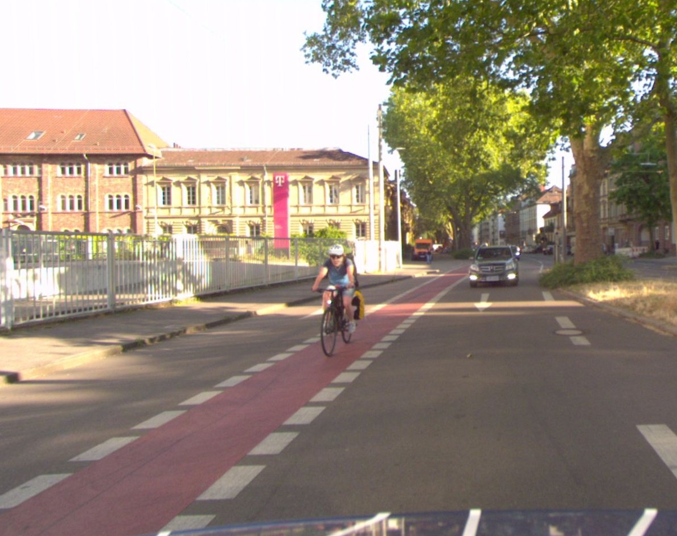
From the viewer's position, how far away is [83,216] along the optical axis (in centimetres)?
6156

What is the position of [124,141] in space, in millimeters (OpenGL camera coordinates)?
(-20673, 13205, -61397)

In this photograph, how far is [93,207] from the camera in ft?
201

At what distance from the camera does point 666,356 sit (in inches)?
256

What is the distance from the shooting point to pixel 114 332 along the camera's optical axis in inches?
484

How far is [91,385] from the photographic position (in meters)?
8.19

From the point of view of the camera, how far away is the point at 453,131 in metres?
20.8

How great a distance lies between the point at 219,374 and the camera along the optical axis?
810cm

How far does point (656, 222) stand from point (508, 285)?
4741cm

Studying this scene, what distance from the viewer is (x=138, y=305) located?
15.5m

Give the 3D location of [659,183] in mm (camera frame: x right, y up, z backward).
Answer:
(30850, 8065, -43568)

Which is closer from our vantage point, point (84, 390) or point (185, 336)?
point (84, 390)

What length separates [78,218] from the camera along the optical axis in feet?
202

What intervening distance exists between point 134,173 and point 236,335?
174 feet

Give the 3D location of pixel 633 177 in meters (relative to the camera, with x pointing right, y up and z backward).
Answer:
(30.47, 9.38, -47.44)

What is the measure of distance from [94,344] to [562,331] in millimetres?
8588

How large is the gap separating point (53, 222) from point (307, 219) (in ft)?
82.9

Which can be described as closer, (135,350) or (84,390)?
(84,390)

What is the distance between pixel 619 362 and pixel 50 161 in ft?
213

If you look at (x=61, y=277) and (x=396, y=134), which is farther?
(x=396, y=134)

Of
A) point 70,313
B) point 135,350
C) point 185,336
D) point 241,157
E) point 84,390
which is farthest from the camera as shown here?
point 241,157

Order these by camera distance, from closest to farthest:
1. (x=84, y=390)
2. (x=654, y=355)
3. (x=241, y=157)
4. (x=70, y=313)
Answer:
(x=654, y=355) → (x=84, y=390) → (x=70, y=313) → (x=241, y=157)

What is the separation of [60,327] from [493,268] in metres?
12.7
